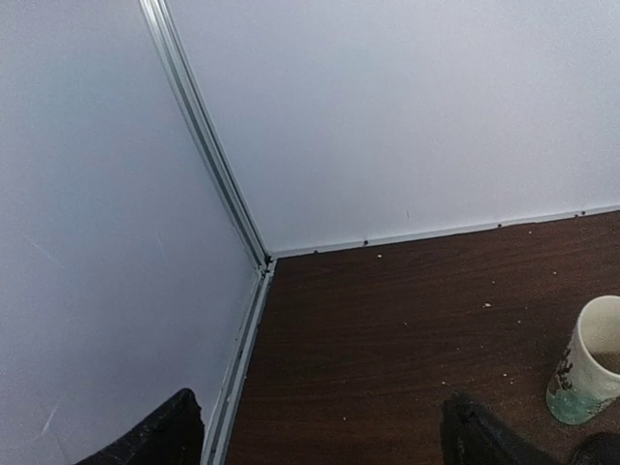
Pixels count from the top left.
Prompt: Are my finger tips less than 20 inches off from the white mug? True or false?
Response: true

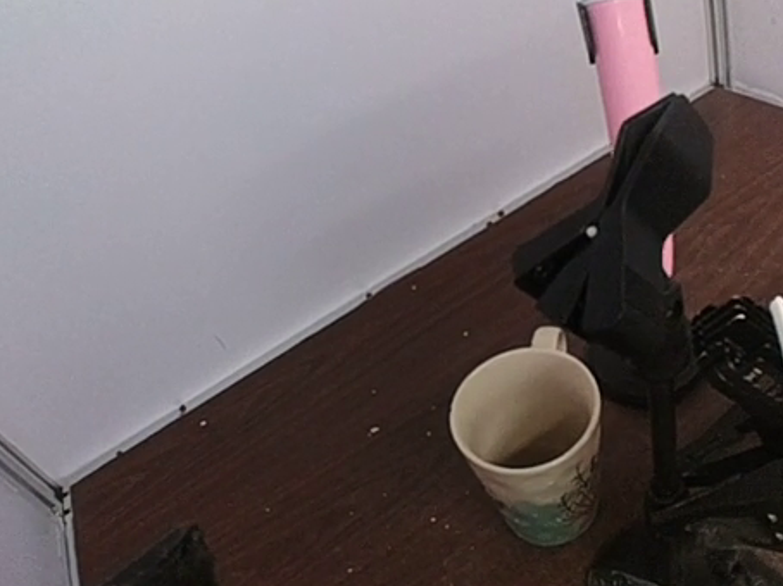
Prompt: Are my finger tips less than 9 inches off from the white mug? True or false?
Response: false

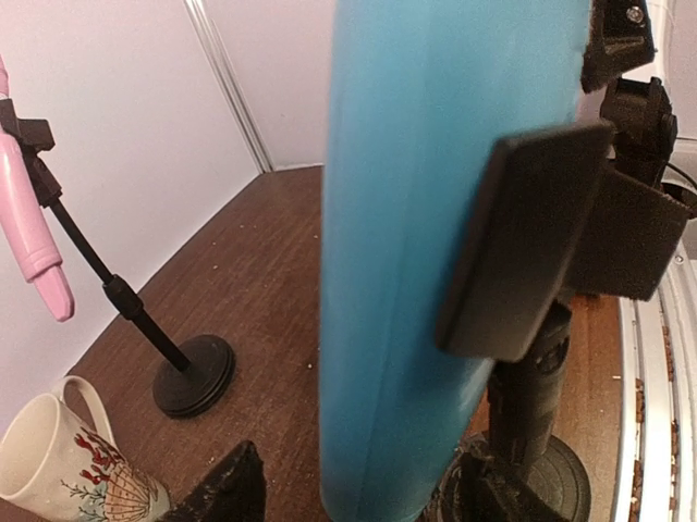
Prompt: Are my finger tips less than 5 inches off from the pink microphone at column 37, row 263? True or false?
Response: false

